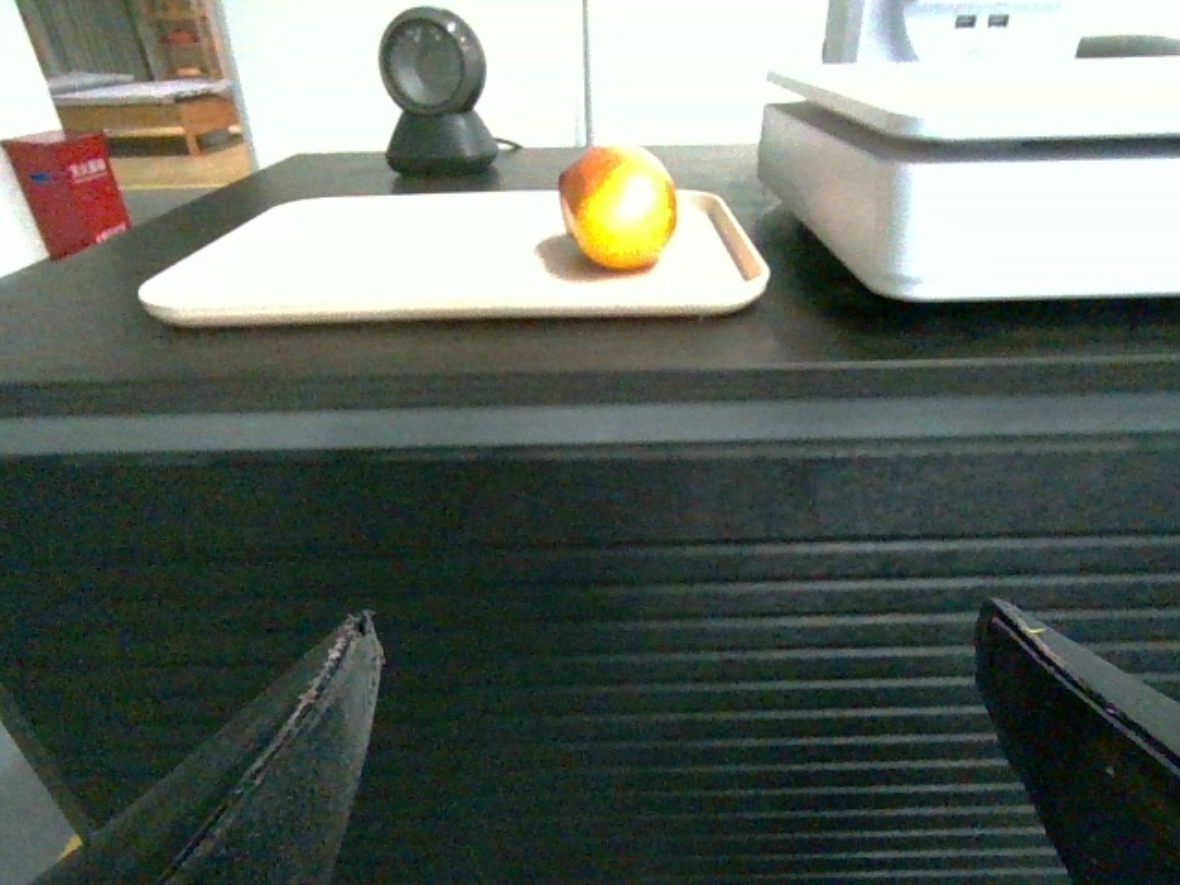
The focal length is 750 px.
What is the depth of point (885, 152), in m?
0.30
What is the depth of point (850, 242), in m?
0.33
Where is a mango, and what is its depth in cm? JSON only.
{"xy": [616, 209], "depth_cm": 37.0}
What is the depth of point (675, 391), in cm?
30.2
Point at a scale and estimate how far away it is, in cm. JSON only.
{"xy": [979, 220], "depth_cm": 29.0}
